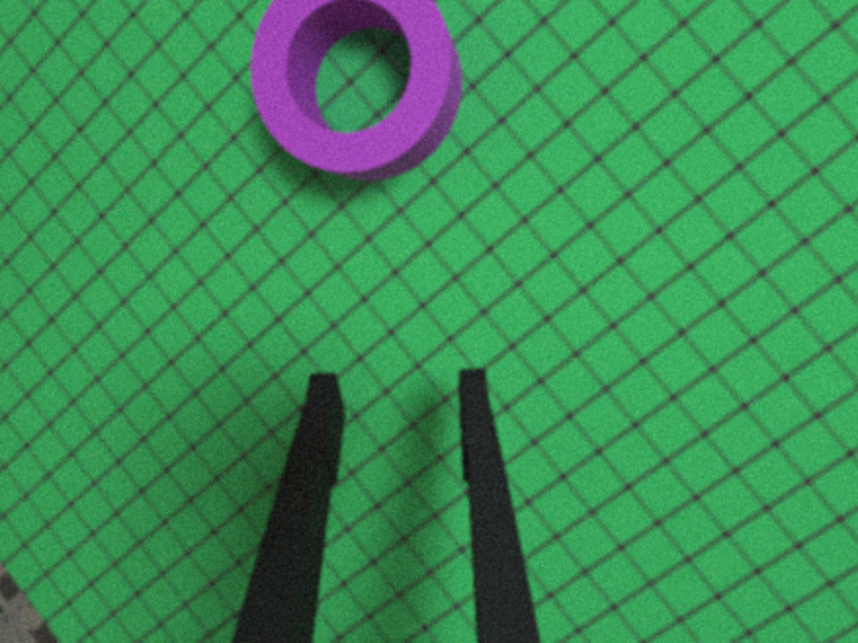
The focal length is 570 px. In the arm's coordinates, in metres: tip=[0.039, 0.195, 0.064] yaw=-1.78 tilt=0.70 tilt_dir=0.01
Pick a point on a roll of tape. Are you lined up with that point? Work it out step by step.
Roll of tape: at (313, 34)
Going straight down, the gripper lands at: (429, 361)
Error right in the picture: about -0.025 m
Error up in the picture: about 0.088 m
Picture right, in the arm's axes = (cos(yaw), sin(yaw)) = (cos(-1.78), sin(-1.78)) = (-0.208, -0.978)
Picture up, in the arm's axes = (-sin(yaw), cos(yaw)) = (0.978, -0.208)
Move = error right * picture right + error up * picture up = -0.025 * (-0.208, -0.978) + 0.088 * (0.978, -0.208) = (0.091, 0.006) m
Goal = tip + move = (0.039, 0.195) + (0.091, 0.006) = (0.130, 0.201) m
Distance to move = sqrt(0.091^2 + 0.006^2) = 0.091 m
Lined up (within 0.02 m)? 0.091 >= 0.02, so no
